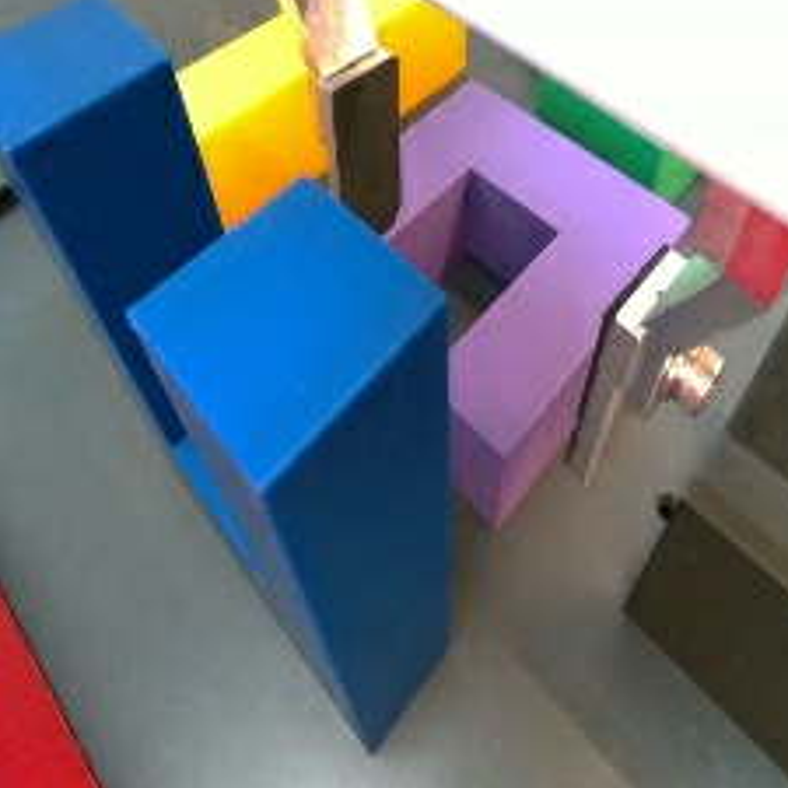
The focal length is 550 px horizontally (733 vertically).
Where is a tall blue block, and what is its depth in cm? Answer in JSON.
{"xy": [302, 362], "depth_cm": 6.6}
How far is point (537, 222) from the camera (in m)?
0.188
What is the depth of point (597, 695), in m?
0.146
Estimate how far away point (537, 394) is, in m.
0.153
